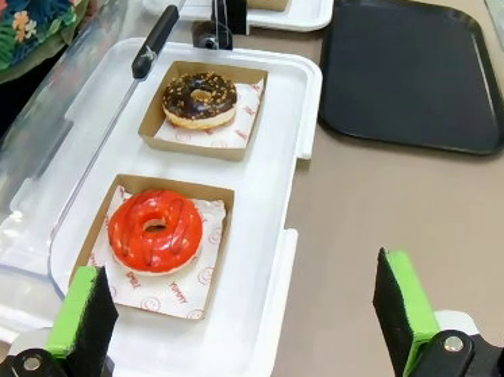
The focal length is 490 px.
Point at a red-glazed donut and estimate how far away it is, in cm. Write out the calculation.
Position in the image: (156, 230)
Edges: (108, 232), (202, 232)
Size in pixels = 202 − 108 = 94 px
Physical size ≈ 9.1 cm
Distance = focal length × physical size / size in pixels = 490 × 9.1 / 94 = 47.4 cm
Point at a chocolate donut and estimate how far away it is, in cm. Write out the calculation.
Position in the image: (200, 100)
Edges: (162, 101), (237, 101)
Size in pixels = 237 − 162 = 75 px
Physical size ≈ 9.1 cm
Distance = focal length × physical size / size in pixels = 490 × 9.1 / 75 = 59.5 cm
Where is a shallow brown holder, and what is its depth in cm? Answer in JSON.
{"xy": [239, 74], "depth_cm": 64.3}
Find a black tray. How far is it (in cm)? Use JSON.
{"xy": [408, 73], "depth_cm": 65.7}
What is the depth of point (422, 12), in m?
0.768
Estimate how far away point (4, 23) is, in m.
0.680
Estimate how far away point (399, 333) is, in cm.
10.9
